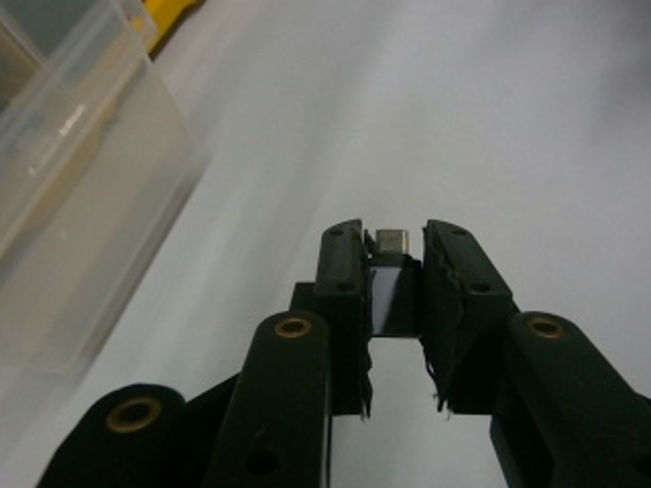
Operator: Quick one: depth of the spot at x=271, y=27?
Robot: 27.7 cm
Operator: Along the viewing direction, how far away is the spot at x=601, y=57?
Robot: 23.1 cm
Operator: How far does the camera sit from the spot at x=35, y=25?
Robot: 18.4 cm
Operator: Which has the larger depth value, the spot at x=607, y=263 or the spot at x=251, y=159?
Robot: The spot at x=251, y=159
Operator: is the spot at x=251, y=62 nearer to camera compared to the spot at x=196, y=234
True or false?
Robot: False
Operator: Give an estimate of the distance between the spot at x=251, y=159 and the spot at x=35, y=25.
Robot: 10.3 cm
